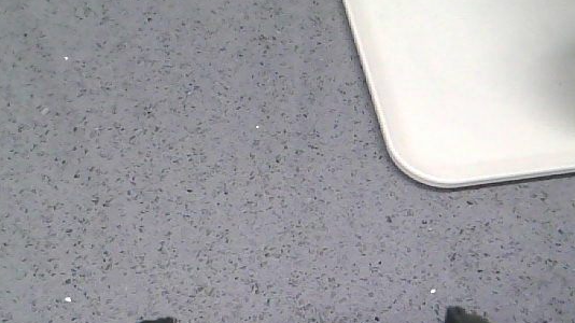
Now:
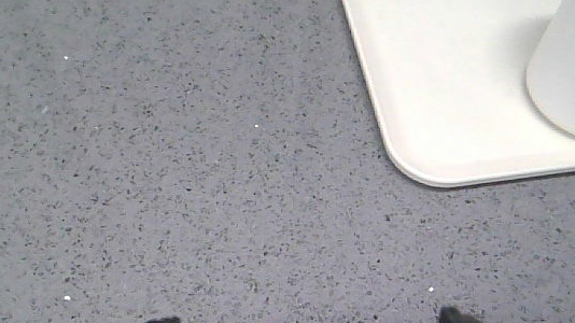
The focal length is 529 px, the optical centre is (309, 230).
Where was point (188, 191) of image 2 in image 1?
[189, 192]
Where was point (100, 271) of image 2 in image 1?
[101, 273]
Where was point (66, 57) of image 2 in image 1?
[66, 58]
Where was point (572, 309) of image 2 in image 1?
[574, 311]
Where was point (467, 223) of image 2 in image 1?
[469, 224]
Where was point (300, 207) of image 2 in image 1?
[302, 208]
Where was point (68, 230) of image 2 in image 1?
[68, 232]
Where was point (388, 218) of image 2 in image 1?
[389, 219]
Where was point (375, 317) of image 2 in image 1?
[376, 318]
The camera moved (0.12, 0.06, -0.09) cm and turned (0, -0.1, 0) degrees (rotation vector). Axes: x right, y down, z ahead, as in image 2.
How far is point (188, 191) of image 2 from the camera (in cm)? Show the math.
In image 1: (189, 192)
Lens distortion: small
Without the rotation = (189, 192) rotated by (0, 0.1, 0) degrees = (190, 192)
Shift in x = 190 - 188 = 2 px, too small to triangulate
Estimated depth ~ 30.1 cm
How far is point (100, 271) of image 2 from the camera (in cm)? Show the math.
In image 1: (101, 273)
Lens distortion: small
Without the rotation = (101, 273) rotated by (0, 0.1, 0) degrees = (102, 273)
Shift in x = 102 - 100 = 2 px, too small to triangulate
Estimated depth ~ 27.5 cm
